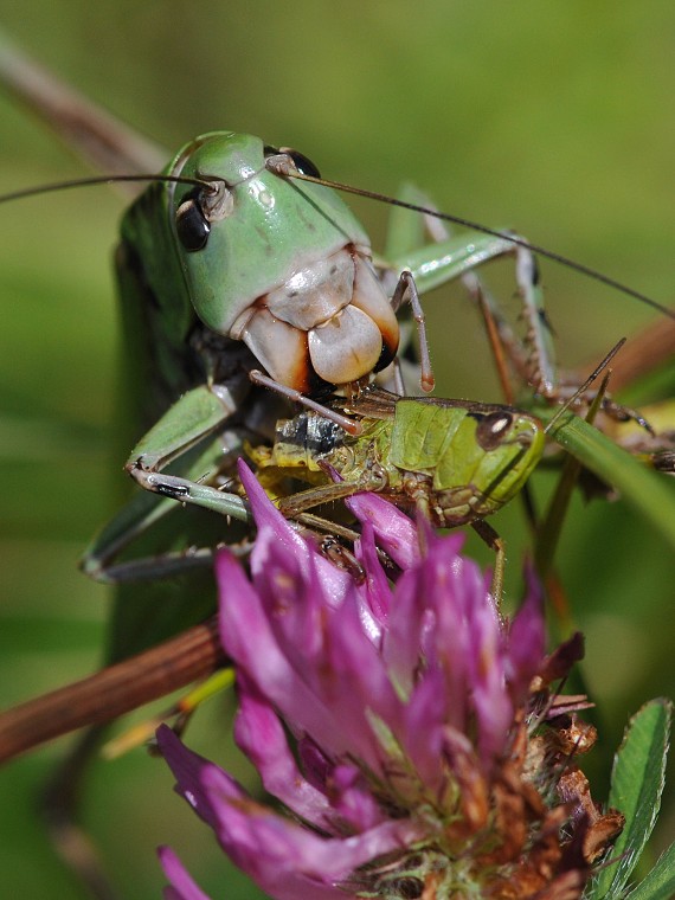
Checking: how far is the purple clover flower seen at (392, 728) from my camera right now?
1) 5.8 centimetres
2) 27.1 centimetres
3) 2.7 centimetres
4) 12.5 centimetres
1) 5.8 centimetres

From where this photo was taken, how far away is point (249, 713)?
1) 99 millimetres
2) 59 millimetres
2) 59 millimetres

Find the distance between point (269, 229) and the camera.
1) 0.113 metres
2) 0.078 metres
2) 0.078 metres

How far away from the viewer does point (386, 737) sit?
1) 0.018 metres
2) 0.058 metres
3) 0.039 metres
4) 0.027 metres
2) 0.058 metres

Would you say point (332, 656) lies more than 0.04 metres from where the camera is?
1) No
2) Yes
2) Yes

